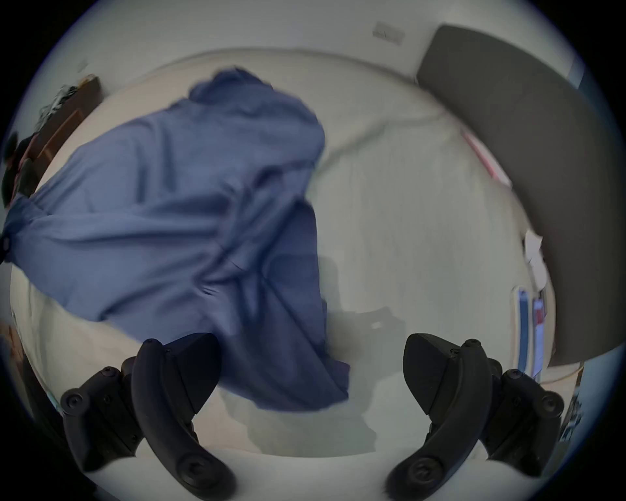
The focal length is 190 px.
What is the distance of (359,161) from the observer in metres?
0.201

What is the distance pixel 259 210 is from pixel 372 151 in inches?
6.78

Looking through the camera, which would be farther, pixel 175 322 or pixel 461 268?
pixel 461 268

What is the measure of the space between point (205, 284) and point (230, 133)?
18.9cm

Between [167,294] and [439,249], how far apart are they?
0.283m

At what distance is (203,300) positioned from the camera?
0.152 metres

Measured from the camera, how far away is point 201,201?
14.3 centimetres

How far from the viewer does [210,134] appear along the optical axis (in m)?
0.190

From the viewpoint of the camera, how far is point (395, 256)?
0.514 ft

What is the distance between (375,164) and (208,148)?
0.207 metres

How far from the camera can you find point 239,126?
202 millimetres

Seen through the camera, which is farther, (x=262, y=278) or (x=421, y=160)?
(x=421, y=160)

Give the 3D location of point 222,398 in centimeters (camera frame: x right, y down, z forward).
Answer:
(-6.5, 10.5, 9.4)

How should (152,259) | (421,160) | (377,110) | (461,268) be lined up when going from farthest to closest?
(377,110) → (421,160) → (461,268) → (152,259)

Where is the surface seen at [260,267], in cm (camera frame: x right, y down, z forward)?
(-4.3, 1.4, 14.9)

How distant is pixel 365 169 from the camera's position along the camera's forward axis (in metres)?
0.197

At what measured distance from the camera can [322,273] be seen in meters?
0.141

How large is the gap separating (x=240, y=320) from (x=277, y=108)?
27.5 cm

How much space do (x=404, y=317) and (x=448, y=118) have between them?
701mm

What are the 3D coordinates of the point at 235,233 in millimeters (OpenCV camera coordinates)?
(-67, -15, 150)

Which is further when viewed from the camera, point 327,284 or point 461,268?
point 461,268

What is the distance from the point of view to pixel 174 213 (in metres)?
0.136

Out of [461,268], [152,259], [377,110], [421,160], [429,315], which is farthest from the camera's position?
[377,110]
